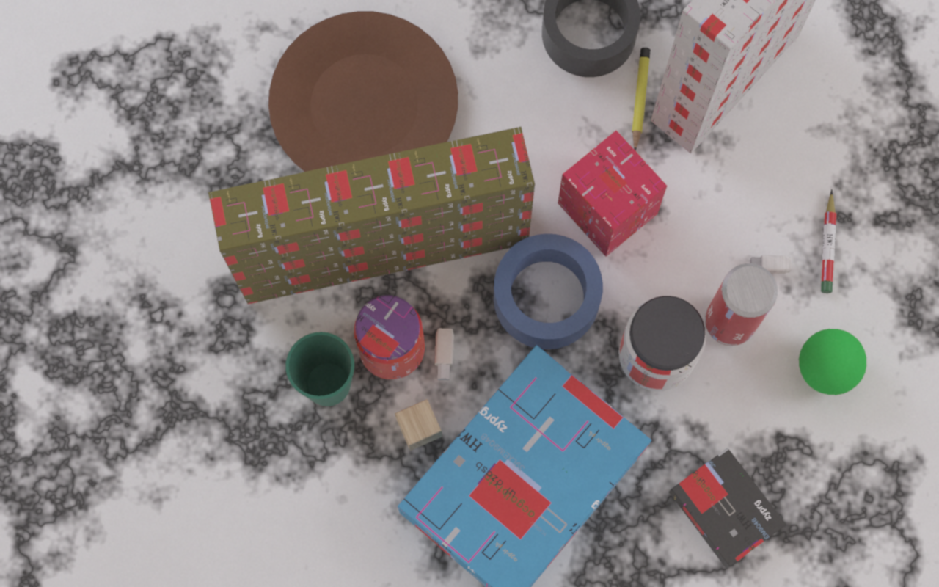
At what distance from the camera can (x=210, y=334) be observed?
69.83 inches

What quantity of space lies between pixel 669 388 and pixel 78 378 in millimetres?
597

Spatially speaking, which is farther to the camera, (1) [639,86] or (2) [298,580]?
(1) [639,86]

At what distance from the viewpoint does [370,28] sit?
6.036ft

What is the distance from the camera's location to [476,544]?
5.463 ft

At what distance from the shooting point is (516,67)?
1844mm

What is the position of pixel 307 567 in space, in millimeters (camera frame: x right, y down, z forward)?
(-160, 270, 1716)

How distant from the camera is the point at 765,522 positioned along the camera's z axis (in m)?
1.701

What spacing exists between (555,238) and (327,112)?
28.3 centimetres

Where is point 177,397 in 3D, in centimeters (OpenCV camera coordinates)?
(-29.5, 10.5, 175.8)

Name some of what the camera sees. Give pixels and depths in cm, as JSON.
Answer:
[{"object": "box", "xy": [375, 216], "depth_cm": 158.9}]

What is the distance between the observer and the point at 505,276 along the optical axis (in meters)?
1.738

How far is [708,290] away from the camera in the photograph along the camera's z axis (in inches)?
70.22

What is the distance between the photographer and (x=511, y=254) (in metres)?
1.744

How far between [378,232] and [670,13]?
17.53 inches

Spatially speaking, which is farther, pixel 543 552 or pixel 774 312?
pixel 774 312

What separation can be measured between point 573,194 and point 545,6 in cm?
21.7
